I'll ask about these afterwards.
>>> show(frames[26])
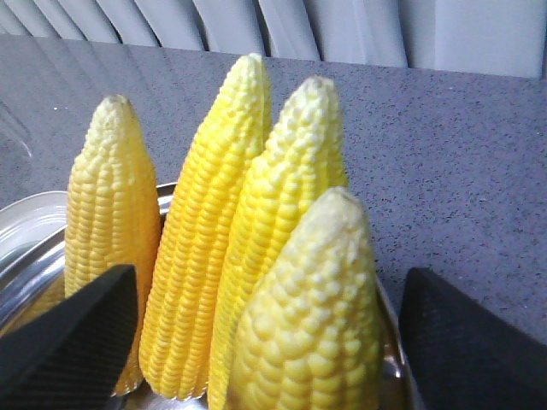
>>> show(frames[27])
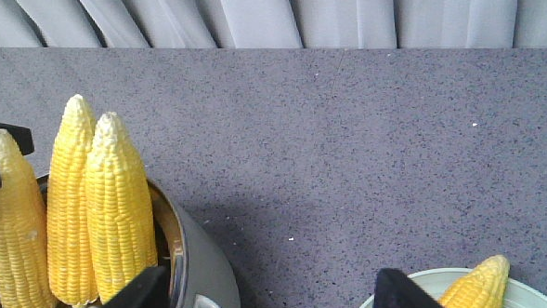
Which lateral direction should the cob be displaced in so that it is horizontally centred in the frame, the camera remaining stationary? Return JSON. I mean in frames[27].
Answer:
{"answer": "right"}
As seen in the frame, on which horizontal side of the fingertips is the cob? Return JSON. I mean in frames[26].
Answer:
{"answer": "left"}
